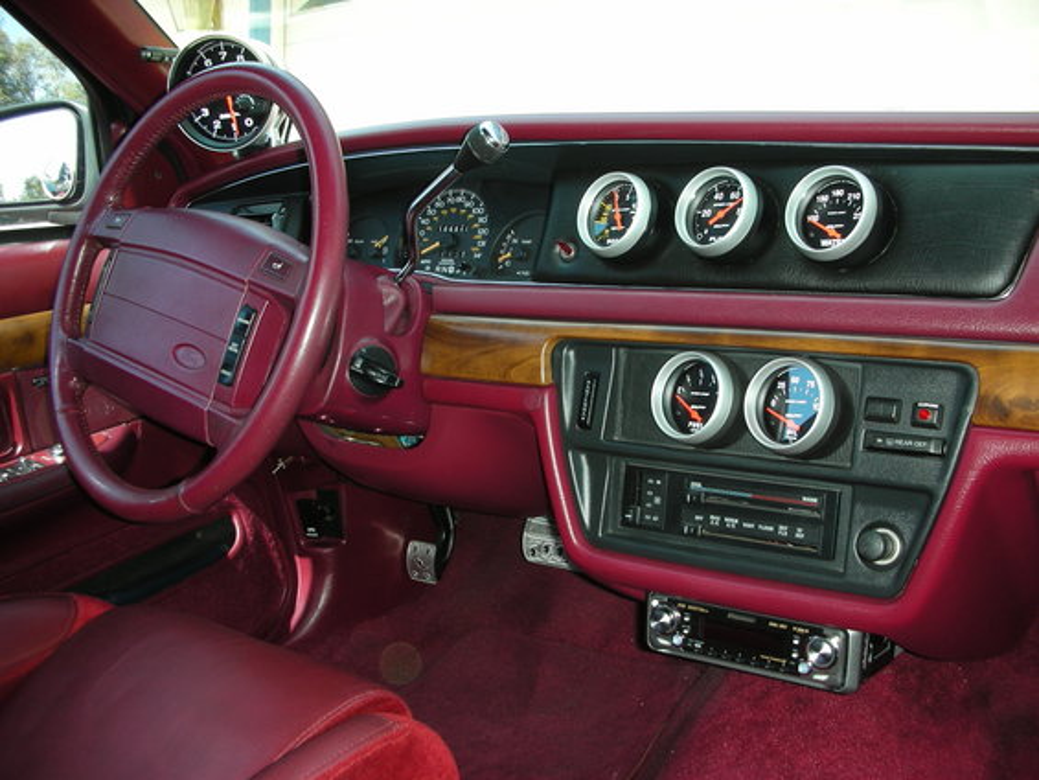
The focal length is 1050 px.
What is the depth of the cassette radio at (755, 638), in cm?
93.2
